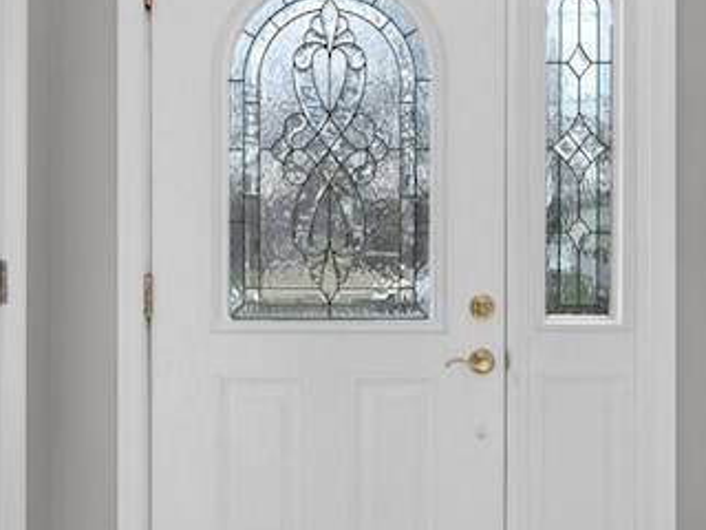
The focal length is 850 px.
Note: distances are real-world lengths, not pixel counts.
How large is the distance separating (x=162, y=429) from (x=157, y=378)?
130mm

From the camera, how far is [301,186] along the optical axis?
7.11 ft

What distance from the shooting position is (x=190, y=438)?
2.15 m

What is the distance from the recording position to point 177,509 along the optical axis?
2150mm

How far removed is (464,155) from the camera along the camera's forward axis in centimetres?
213

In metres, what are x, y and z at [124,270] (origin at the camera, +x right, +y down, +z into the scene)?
(-0.57, 0.01, 2.13)

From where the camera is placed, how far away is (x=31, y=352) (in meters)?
2.03

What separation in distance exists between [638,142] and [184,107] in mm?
1146

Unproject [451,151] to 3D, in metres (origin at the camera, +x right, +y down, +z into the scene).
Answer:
(0.25, -0.29, 2.14)

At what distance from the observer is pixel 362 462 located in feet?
7.02

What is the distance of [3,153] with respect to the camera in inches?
74.3

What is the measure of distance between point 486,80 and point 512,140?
0.54 feet

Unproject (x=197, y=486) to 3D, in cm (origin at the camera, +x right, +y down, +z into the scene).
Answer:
(-40, 56, 215)

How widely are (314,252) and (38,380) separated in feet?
2.43

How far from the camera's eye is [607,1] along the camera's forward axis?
7.05 feet

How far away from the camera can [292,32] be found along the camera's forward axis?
2171 millimetres

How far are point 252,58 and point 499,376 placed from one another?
102cm

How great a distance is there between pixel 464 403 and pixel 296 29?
1.04 meters
